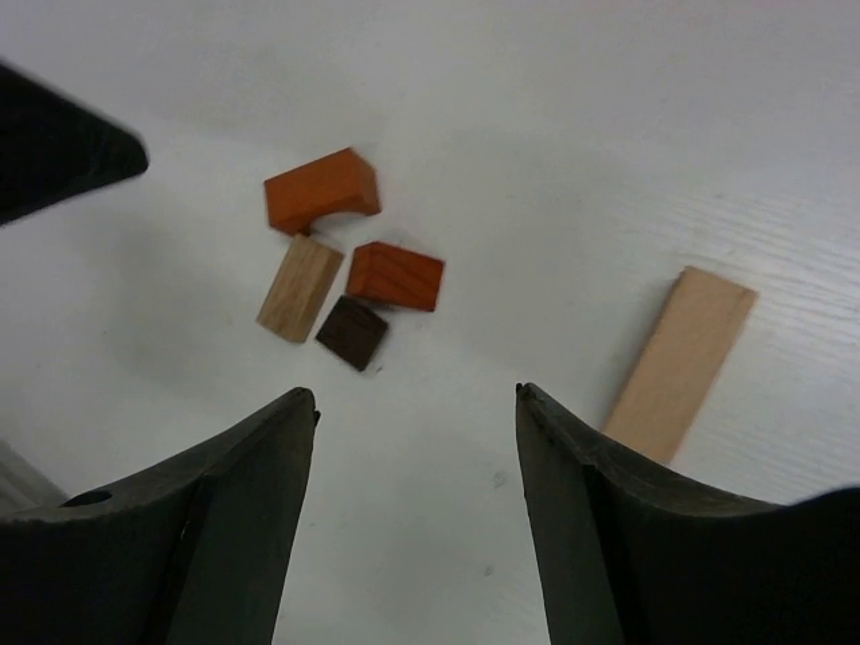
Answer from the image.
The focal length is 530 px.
In the camera view, is neither 'the gripper is right of the orange-brown block at (339, 182)' nor 'the orange-brown block at (339, 182) is left of the gripper' false?
yes
Treated as a south-up map, would the near-black brown block at (354, 329) lie to the north of the orange-brown block at (339, 182)?
yes
In a y-up frame laid over the photo, is the y component of the offset vector from the near-black brown block at (354, 329) toward the orange-brown block at (339, 182) positive or negative?
positive
